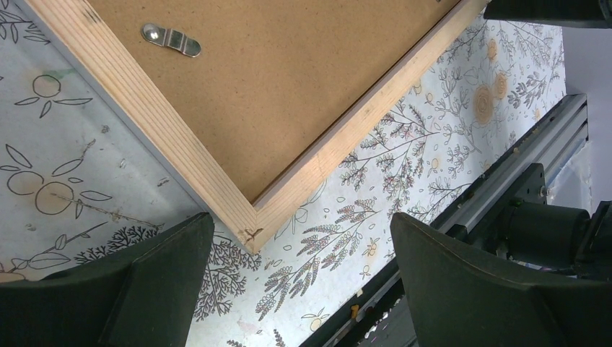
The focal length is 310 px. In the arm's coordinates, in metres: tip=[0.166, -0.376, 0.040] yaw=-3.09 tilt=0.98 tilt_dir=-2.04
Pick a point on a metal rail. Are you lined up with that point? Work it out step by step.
Metal rail: at (504, 181)
Where the gripper would land if it went straight down: (284, 211)
Offset right in the image ≈ 0.289 m
Offset up in the image ≈ 0.001 m
Image right, in the arm's axes = (cos(yaw), sin(yaw)) = (cos(-3.09), sin(-3.09)) = (-0.999, -0.052)
Image up, in the arm's axes = (-sin(yaw), cos(yaw)) = (0.052, -0.999)
Move = offset right × image right + offset up × image up = 0.289 × (-0.999, -0.052) + 0.001 × (0.052, -0.999) = (-0.289, -0.016) m
Goal = tip + move = (0.166, -0.376) + (-0.289, -0.016) = (-0.123, -0.392) m
Length of the move = √((-0.289)² + (-0.016)²) = 0.289 m
Lined up (within 0.02 m)? 0.289 ≥ 0.02, so no
